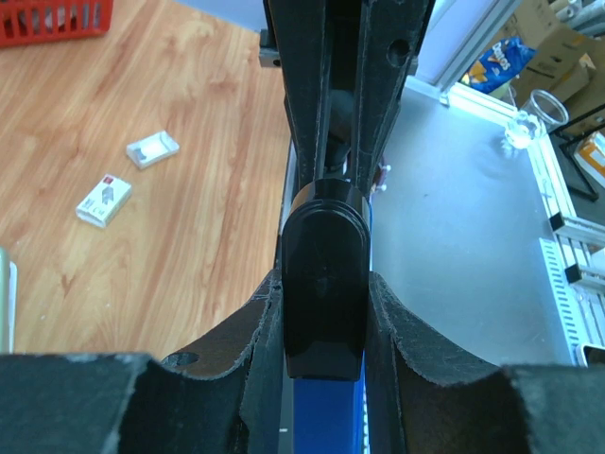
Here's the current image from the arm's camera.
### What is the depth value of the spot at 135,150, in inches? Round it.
about 20 inches

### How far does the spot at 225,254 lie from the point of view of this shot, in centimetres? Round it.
about 49 centimetres

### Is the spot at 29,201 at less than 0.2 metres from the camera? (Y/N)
N

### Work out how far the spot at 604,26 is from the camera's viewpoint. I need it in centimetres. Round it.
about 205 centimetres

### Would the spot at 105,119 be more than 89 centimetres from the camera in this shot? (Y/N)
N

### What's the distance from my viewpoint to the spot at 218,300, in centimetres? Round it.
about 46 centimetres

